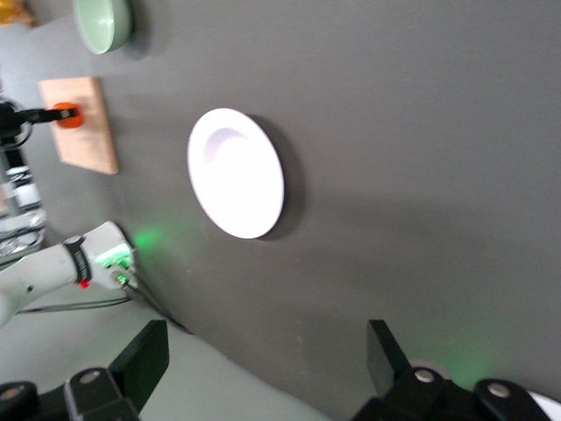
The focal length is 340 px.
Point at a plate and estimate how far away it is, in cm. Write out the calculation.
Pixel: (237, 177)
Endpoints: (214, 109), (257, 236)
Size in the image = √((257 − 214)² + (236 − 109)²) = 134 px
Physical size ≈ 21.7 cm
Depth = focal length × physical size ÷ size in the image = 340 × 21.7 ÷ 134 = 55.1 cm
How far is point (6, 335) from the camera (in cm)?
91.3
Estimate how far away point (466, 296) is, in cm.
41.5
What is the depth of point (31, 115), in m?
0.759
